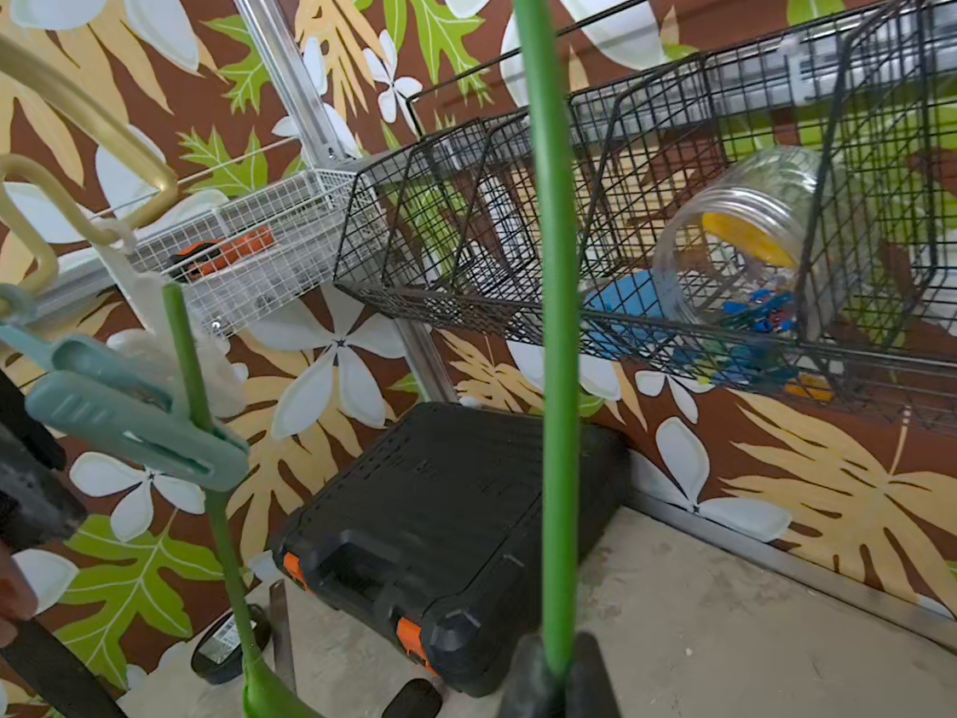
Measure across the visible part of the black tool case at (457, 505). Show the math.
Real span ~ 26.9 cm
Opposite edges: (374, 628), (519, 414)
Span in the image = sqrt((519 - 374)**2 + (628 - 414)**2) = 258 px
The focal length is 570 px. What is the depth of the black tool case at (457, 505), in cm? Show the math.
Depth = focal length * real span / span in the image = 570 * 26.9 / 258 = 59.4 cm
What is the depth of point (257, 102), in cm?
73.4
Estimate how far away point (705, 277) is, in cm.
30.6
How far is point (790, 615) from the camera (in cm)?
46.4
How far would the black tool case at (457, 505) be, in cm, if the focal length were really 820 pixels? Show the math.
Depth = focal length * real span / span in the image = 820 * 26.9 / 258 = 85.5 cm
